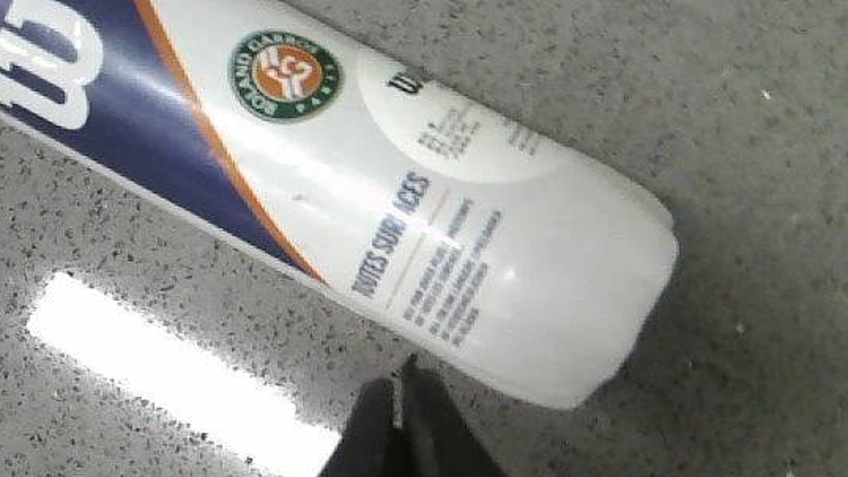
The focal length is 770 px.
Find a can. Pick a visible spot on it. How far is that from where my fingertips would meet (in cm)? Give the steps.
Where the fingertips would meet: at (408, 433), depth ≈ 11.7 cm
Can: at (448, 222), depth ≈ 19.8 cm
Ahead = object depth − fingertip depth = 19.8 − 11.7 = 8.1 cm
Right of the fingertips ≈ 1.2 cm
Down from the fingertips ≈ -3.2 cm
Straight-line distance = √(ahead² + right² + down²) = √(8.1² + 1.2² + (-3.2)²) = 8.8 cm
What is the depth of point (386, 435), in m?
0.094
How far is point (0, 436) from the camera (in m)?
0.269
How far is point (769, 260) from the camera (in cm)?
26.7
